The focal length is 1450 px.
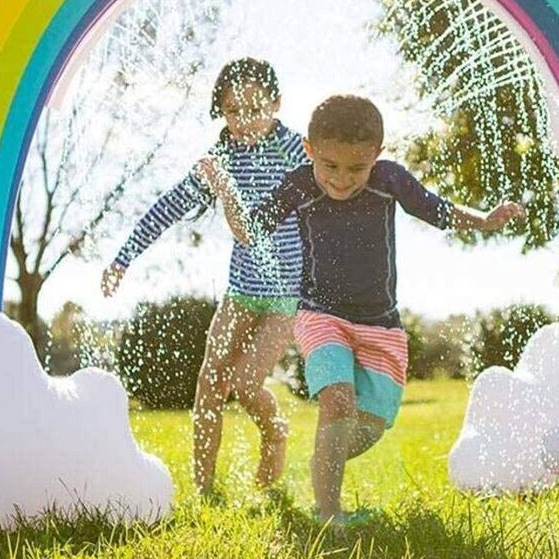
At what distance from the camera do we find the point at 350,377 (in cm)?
438

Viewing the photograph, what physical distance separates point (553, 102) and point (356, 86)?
1054 mm

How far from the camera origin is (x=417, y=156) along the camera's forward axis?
225 inches

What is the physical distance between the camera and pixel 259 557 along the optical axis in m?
3.57

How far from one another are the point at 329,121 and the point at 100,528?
4.44 ft

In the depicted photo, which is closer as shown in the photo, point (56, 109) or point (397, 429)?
point (56, 109)

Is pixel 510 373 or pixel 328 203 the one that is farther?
pixel 510 373

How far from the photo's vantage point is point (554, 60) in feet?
17.1

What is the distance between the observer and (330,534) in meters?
3.95

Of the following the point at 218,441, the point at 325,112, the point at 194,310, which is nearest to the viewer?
the point at 325,112

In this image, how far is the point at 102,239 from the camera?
5016 millimetres

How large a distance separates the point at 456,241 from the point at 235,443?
1910 mm

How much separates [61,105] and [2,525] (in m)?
1.42

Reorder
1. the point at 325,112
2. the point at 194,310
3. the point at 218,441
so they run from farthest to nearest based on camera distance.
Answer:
the point at 194,310
the point at 218,441
the point at 325,112

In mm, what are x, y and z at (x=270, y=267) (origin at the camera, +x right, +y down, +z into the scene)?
(-31, -42, 4981)

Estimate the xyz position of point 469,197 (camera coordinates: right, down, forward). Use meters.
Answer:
(0.87, -0.38, 6.62)

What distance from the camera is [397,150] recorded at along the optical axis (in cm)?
538

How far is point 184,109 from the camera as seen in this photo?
496cm

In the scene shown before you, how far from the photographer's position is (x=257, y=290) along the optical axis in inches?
200

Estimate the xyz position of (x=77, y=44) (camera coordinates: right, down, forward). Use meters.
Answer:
(-0.64, -0.74, 4.56)

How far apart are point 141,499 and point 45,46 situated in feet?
4.61

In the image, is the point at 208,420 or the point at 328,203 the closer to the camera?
the point at 328,203

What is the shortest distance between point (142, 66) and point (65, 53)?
0.52 meters
